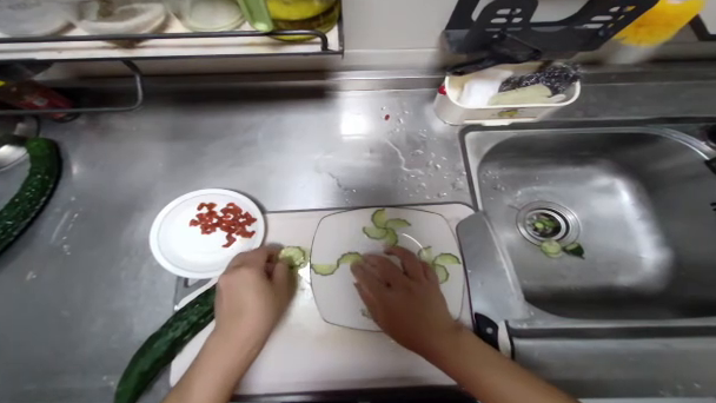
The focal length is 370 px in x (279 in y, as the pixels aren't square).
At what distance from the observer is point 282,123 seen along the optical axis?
1.830ft

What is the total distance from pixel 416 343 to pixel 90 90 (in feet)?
2.195

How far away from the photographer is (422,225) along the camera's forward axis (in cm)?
50.7

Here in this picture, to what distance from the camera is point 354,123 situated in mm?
556

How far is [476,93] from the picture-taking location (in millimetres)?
513

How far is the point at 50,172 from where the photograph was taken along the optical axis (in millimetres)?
512

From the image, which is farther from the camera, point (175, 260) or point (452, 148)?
point (452, 148)

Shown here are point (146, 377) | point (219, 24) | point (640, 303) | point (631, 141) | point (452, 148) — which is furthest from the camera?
point (640, 303)

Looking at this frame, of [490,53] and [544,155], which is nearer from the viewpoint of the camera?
[490,53]

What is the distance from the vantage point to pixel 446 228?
1.666 feet

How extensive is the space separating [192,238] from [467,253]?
35.6 cm

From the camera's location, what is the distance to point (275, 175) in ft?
1.782

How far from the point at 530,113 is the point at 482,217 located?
0.683ft

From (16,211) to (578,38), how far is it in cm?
75.9

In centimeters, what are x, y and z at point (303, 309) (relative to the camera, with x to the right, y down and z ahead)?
(-6.8, 16.6, 49.0)

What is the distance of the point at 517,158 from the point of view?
0.738 meters

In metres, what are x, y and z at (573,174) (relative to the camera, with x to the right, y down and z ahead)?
(0.412, -0.075, 0.749)

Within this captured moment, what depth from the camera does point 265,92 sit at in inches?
21.96

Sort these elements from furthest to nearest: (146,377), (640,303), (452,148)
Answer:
1. (640,303)
2. (452,148)
3. (146,377)

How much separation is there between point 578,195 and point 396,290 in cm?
51.8

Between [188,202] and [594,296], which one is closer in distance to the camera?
[188,202]

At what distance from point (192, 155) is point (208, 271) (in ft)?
0.728

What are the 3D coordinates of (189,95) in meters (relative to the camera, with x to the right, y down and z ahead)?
(-0.276, -0.226, 0.561)
